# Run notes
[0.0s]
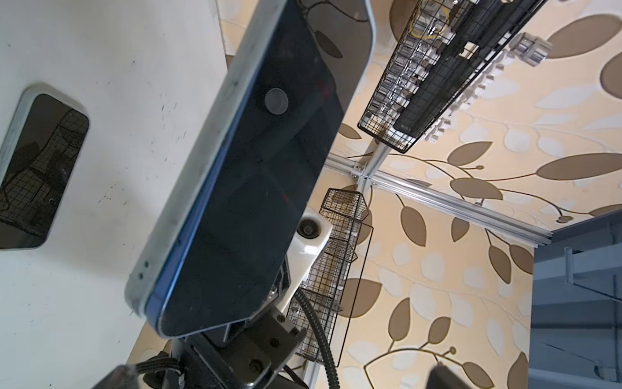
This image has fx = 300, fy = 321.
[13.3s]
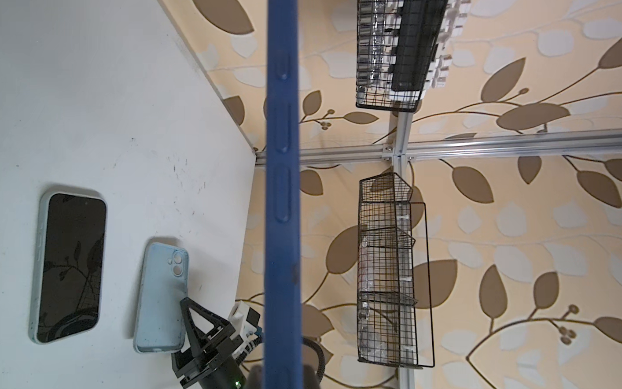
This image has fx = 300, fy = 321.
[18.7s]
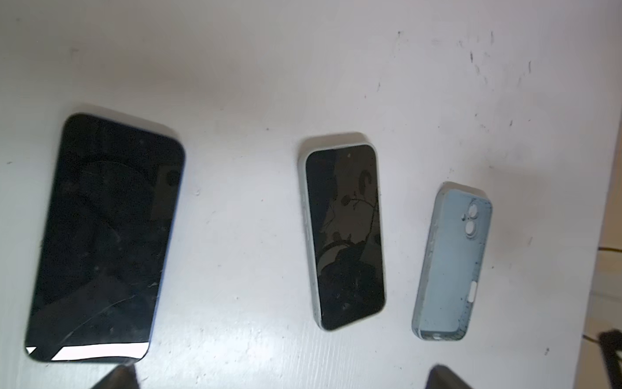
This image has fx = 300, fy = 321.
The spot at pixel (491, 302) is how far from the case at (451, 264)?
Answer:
Roughly 89 millimeters
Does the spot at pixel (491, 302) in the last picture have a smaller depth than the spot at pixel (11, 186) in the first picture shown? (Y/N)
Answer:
N
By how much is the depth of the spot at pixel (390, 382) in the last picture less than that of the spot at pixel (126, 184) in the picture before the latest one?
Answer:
91 millimeters
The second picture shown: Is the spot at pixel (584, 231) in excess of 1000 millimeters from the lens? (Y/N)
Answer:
N
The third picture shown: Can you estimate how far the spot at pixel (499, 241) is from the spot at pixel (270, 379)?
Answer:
Roughly 302 millimeters
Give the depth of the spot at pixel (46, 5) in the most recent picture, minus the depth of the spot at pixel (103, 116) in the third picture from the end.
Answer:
-183 millimeters
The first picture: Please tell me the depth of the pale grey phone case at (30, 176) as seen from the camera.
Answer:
Roughly 262 millimeters
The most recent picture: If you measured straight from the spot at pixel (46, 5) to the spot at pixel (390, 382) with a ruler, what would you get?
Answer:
Roughly 393 millimeters
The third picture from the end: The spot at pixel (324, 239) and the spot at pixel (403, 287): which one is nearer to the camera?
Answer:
The spot at pixel (324, 239)
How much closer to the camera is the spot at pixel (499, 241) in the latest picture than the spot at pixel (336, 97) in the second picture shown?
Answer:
332 millimeters
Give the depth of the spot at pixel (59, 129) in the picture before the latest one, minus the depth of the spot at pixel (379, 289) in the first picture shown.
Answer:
-485 millimeters
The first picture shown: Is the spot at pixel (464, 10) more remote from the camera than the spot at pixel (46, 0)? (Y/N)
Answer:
Y
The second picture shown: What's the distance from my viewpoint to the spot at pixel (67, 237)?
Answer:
Roughly 296 millimeters
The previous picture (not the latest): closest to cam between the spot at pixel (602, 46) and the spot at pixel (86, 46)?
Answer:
The spot at pixel (86, 46)
